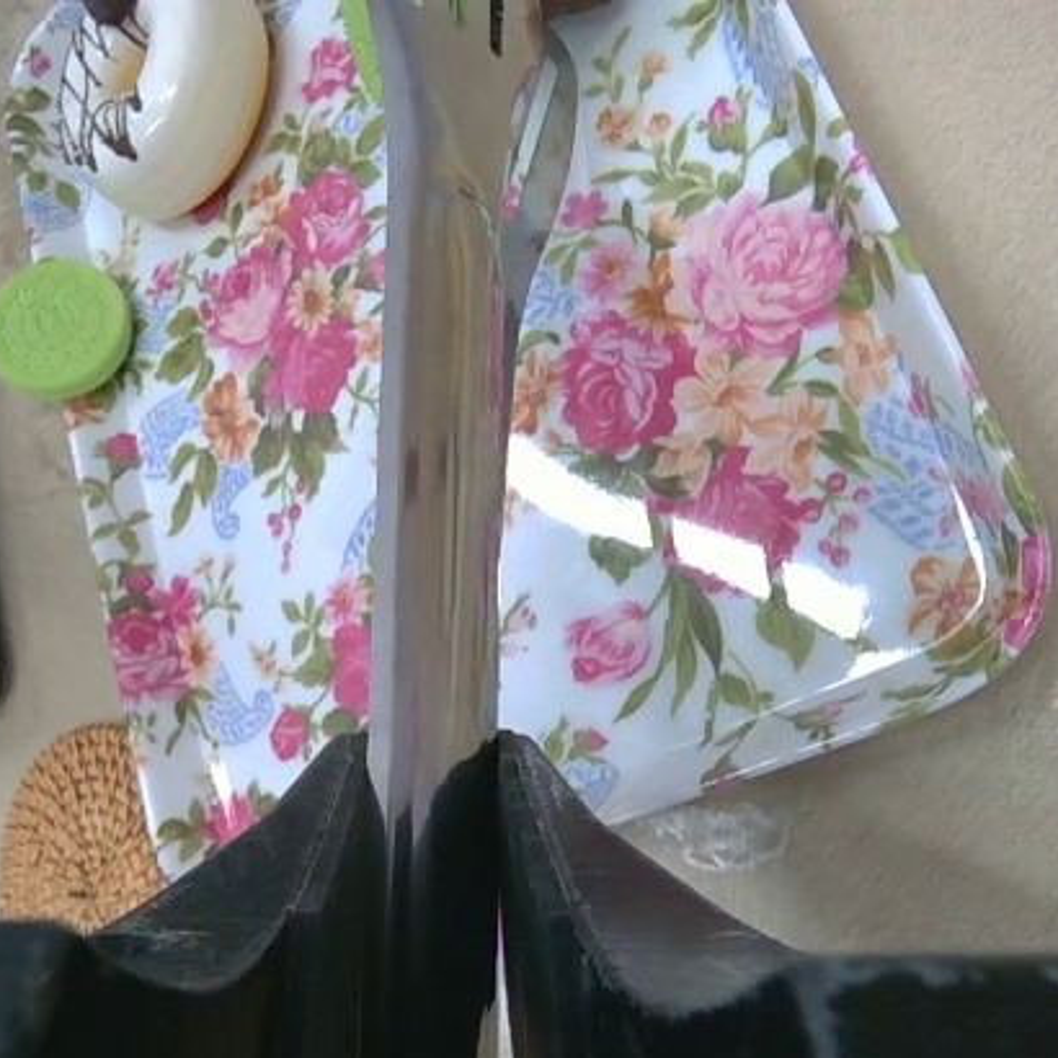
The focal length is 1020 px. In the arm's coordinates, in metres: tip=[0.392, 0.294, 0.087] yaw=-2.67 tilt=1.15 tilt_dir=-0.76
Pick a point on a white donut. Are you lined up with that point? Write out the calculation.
White donut: at (163, 91)
Spot straight below the gripper: (630, 767)
Gap right in the image ~ -0.104 m
Gap up in the image ~ 0.169 m
Image right, in the arm's axes = (cos(yaw), sin(yaw)) = (cos(-2.67), sin(-2.67)) = (-0.891, -0.454)
Image up, in the arm's axes = (-sin(yaw), cos(yaw)) = (0.454, -0.891)
Move = gap right * image right + gap up * image up = -0.104 * (-0.891, -0.454) + 0.169 * (0.454, -0.891) = (0.169, -0.103) m
Goal = tip + move = (0.392, 0.294) + (0.169, -0.103) = (0.561, 0.191) m
Distance to move = sqrt(0.169**2 + (-0.103)**2) = 0.198 m
Lined up (within 0.02 m)? 0.198 >= 0.02, so no
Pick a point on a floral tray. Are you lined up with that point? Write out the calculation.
Floral tray: at (778, 553)
Spot straight below the gripper: (630, 767)
Gap right in the image ~ 0.031 m
Gap up in the image ~ 0.038 m
Image right, in the arm's axes = (cos(yaw), sin(yaw)) = (cos(-2.67), sin(-2.67)) = (-0.891, -0.454)
Image up, in the arm's axes = (-sin(yaw), cos(yaw)) = (0.454, -0.891)
Move = gap right * image right + gap up * image up = 0.031 * (-0.891, -0.454) + 0.038 * (0.454, -0.891) = (-0.010, -0.048) m
Goal = tip + move = (0.392, 0.294) + (-0.010, -0.048) = (0.382, 0.246) m
Distance to move = sqrt((-0.010)**2 + (-0.048)**2) = 0.049 m
Lined up (within 0.02 m)? 0.049 >= 0.02, so no
